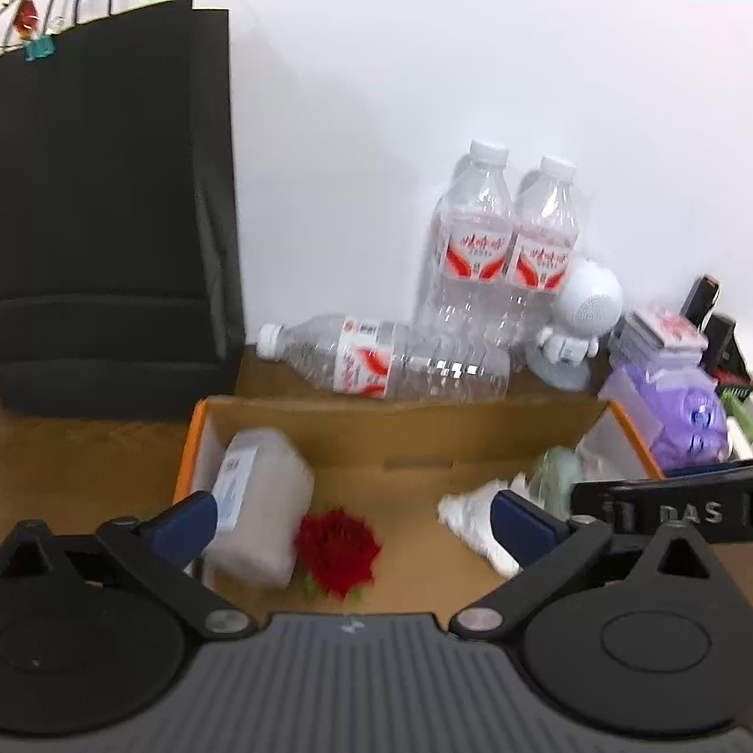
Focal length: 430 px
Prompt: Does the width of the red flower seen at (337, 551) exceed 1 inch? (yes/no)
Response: Yes

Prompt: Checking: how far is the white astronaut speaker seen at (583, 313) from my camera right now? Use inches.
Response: 14.7

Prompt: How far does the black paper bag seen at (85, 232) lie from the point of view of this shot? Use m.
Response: 0.237

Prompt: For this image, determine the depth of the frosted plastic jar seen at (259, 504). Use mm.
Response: 237

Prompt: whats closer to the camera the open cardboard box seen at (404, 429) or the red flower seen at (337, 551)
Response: red flower

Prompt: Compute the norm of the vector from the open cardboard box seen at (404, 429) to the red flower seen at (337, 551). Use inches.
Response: 4.0

